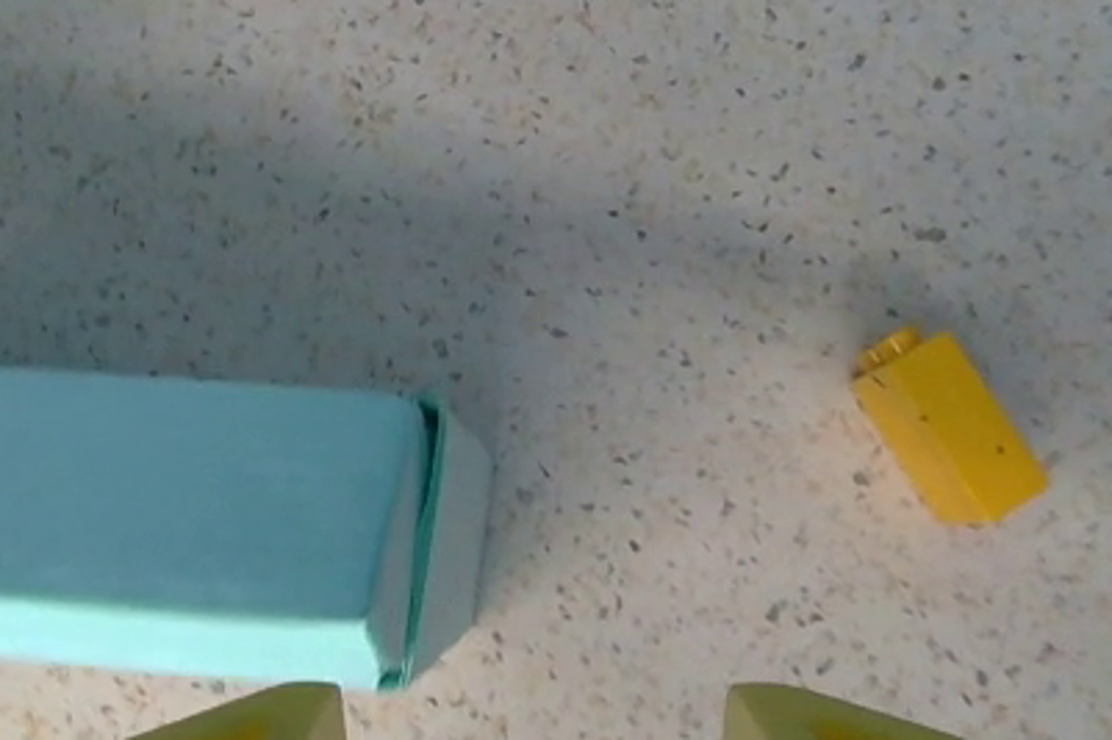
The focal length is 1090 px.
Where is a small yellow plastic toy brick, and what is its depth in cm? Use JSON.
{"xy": [922, 392], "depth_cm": 22.3}
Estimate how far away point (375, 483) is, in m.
0.145
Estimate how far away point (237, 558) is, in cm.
13.6
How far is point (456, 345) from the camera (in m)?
0.261
